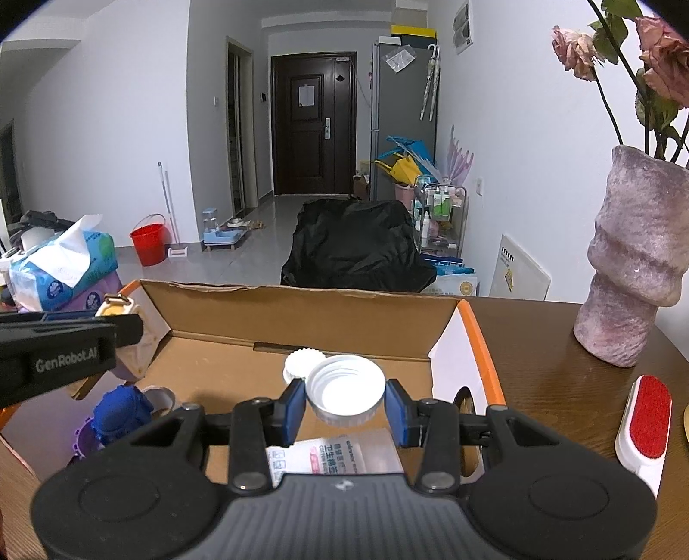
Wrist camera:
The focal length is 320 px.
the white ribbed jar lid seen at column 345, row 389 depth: 0.14m
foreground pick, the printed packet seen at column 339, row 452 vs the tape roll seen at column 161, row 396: the printed packet
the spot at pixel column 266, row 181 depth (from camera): 4.15m
